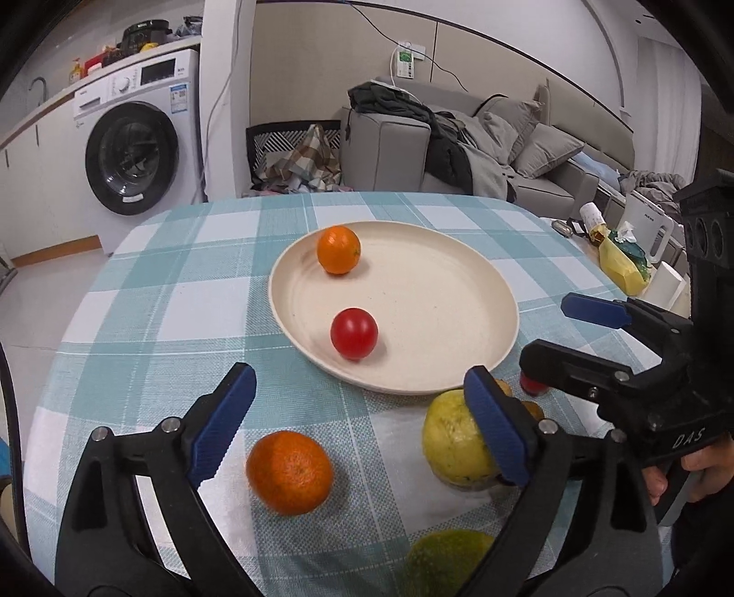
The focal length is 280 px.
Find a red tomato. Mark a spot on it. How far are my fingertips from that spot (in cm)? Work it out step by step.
Where the fingertips would meet: at (358, 361), depth ≈ 13.1 cm
Red tomato: at (353, 332), depth ≈ 16.7 cm
Ahead = object depth - fingertip depth = 16.7 - 13.1 = 3.6 cm
Right of the fingertips ≈ -0.3 cm
Down from the fingertips ≈ -0.8 cm
Total distance = √(ahead² + right² + down²) = √(3.6² + (-0.3)² + (-0.8)²) = 3.7 cm
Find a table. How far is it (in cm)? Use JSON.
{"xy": [151, 276], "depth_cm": 23.4}
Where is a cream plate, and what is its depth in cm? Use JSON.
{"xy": [436, 363], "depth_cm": 18.5}
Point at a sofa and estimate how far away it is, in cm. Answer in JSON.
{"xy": [544, 194], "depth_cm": 108.7}
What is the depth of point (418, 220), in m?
0.37
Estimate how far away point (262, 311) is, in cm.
21.5
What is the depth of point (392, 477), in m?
0.12
